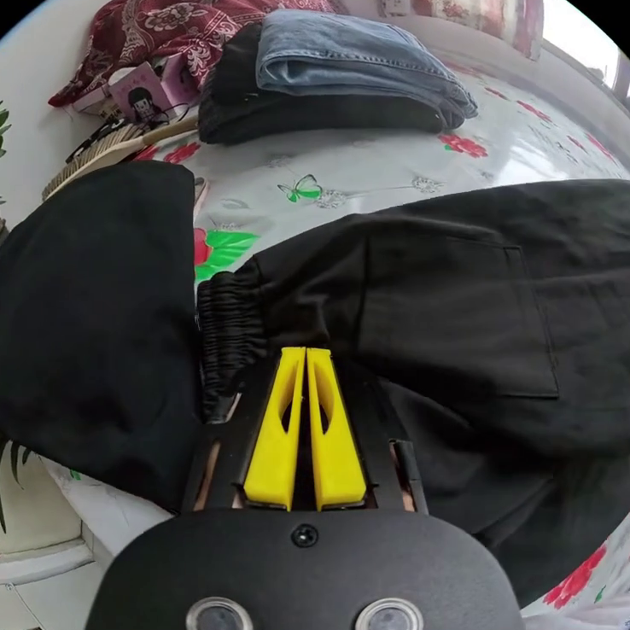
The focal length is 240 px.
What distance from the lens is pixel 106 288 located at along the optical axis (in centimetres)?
11.7

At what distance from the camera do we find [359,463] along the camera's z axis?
0.062 m

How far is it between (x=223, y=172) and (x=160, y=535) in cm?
29.9

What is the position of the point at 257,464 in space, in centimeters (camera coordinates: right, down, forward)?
(-1.7, 4.3, 6.0)

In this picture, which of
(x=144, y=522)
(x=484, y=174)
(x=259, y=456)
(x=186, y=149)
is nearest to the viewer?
(x=259, y=456)

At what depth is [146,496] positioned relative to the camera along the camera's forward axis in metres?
0.088

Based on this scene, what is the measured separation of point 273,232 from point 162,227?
0.277ft

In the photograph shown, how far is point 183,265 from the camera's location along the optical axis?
0.504 ft

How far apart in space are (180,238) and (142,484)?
0.529 feet

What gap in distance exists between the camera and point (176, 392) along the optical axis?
0.387 feet

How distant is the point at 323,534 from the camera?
4.0 centimetres

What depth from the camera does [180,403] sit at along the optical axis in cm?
11.6

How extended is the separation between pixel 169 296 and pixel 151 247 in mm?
39

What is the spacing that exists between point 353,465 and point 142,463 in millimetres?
108

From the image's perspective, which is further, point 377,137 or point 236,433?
point 377,137

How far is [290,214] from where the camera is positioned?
0.634 ft

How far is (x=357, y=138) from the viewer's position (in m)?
0.239

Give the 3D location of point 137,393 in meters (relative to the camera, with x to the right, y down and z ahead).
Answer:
(-0.098, 0.040, 0.106)

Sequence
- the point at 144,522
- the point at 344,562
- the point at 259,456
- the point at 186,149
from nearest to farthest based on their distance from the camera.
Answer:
the point at 344,562 → the point at 259,456 → the point at 144,522 → the point at 186,149

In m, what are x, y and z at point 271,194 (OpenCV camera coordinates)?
(-0.039, -0.112, 0.207)

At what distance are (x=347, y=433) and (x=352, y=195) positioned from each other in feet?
0.627

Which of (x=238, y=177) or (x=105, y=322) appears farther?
(x=238, y=177)
